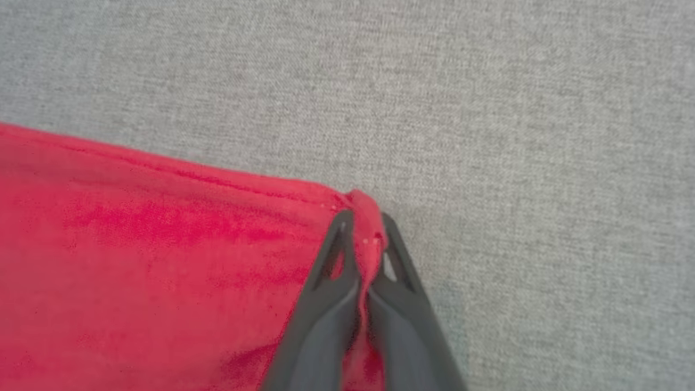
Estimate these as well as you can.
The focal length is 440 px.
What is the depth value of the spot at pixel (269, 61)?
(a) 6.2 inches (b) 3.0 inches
a

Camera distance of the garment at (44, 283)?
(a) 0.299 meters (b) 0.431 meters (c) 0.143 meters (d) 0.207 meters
c

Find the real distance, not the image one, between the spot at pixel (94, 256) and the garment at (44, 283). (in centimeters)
1.9 centimeters

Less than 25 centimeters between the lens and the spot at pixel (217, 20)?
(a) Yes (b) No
a

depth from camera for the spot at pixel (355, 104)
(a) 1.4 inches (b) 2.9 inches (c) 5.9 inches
c

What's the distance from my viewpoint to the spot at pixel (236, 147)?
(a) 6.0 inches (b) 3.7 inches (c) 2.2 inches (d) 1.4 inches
a

